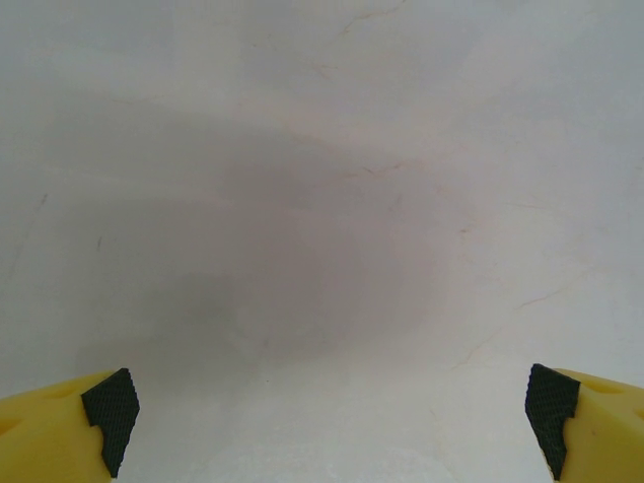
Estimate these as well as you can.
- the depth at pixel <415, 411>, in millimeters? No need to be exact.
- Pixel <415, 411> sits about 158 mm away.
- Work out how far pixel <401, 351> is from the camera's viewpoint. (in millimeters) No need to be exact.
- 160 mm or so.
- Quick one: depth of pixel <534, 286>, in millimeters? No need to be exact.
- It's 185 mm away.
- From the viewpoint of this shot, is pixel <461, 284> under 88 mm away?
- no
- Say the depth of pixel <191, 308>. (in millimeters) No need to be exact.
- Roughly 139 mm.
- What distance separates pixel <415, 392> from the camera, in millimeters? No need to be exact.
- The camera is 160 mm from pixel <415, 392>.
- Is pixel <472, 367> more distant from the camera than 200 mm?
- no
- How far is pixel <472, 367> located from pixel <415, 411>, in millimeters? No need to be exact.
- 32 mm or so.
